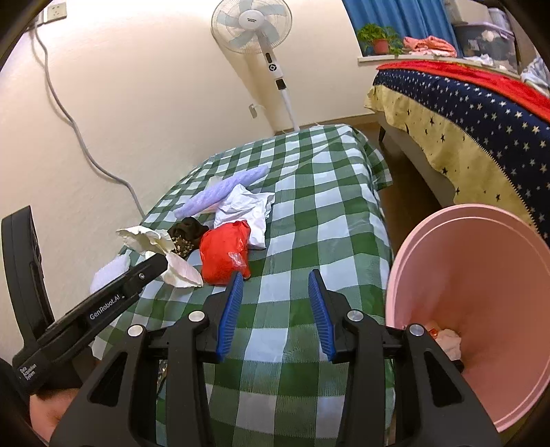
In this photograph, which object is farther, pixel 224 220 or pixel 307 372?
pixel 224 220

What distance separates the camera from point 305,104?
51.16 inches

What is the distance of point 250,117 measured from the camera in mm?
1137

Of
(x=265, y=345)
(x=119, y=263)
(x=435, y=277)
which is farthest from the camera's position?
(x=119, y=263)

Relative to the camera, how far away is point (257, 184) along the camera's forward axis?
359 mm

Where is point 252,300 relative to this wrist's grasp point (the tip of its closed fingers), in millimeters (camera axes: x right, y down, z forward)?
(-22, 34, 60)

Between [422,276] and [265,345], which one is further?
[422,276]

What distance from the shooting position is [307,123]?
1.390 m

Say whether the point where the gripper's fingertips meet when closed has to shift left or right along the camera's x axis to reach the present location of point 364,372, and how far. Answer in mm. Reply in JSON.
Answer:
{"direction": "right", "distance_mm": 26}

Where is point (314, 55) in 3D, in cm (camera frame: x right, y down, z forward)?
(25.9, -112.6, 103.9)

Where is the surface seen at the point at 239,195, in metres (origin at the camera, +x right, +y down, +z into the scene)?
(-0.047, -0.040, 0.279)

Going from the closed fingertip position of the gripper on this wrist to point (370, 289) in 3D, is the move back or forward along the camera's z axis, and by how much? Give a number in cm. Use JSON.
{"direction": "forward", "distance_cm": 2.0}

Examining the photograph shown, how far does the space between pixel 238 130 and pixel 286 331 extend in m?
1.023

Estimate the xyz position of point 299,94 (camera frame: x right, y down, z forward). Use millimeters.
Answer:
(171, -906, 1252)

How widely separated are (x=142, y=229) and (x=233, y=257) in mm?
111

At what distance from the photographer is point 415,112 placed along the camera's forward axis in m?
0.434

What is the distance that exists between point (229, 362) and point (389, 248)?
19.0cm

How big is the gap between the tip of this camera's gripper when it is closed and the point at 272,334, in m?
0.057

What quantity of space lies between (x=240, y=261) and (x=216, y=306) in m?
0.118

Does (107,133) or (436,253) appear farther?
(107,133)

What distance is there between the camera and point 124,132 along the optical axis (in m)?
0.386

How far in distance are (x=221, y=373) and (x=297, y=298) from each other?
9.3cm

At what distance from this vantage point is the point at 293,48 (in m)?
1.022

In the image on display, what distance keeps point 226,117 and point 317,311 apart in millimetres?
985

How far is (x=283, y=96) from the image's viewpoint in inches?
43.54

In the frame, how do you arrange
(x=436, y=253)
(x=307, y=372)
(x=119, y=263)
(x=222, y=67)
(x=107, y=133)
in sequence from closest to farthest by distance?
(x=307, y=372) → (x=436, y=253) → (x=119, y=263) → (x=107, y=133) → (x=222, y=67)

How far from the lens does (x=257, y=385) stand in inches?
4.80
